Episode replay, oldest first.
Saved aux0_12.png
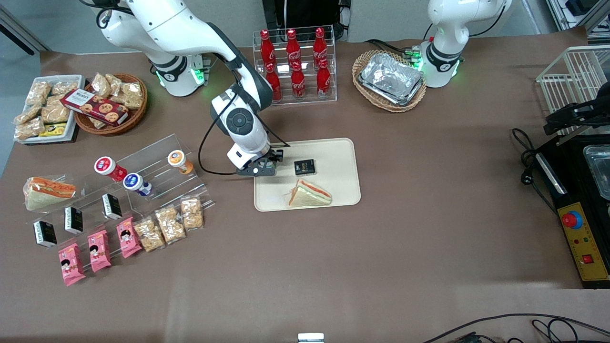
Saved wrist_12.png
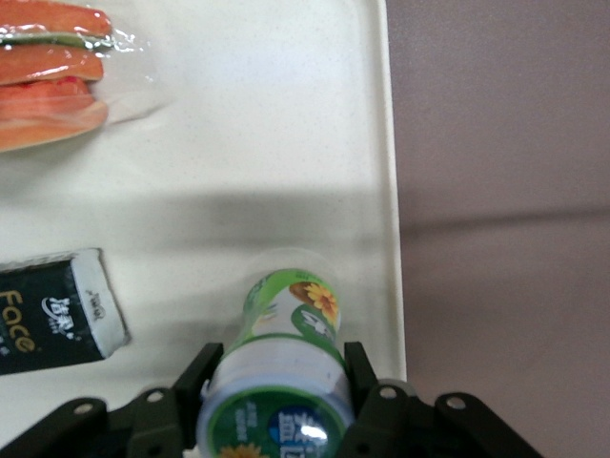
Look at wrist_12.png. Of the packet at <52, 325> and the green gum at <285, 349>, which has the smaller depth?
green gum
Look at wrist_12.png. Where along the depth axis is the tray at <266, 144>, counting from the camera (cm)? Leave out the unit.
17.7
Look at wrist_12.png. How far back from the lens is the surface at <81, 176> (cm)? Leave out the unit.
18.3
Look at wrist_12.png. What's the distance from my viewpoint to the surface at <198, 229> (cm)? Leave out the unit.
18.9
